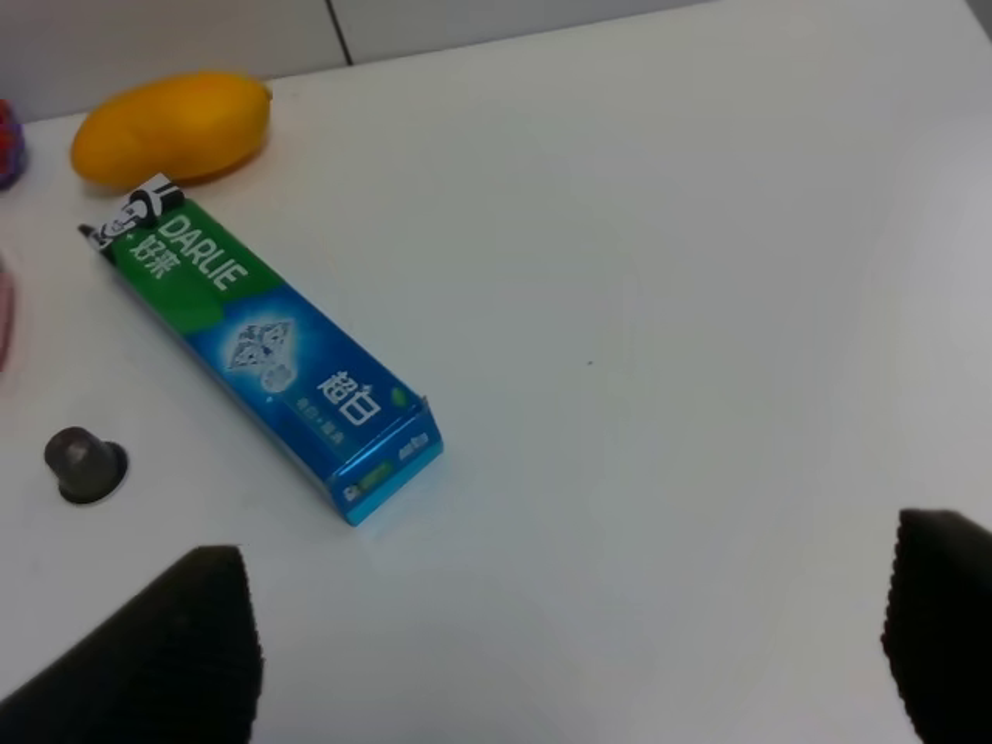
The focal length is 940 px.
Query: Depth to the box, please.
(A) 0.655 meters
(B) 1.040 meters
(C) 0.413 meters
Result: C
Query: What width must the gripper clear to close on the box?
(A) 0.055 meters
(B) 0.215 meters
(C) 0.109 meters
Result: A
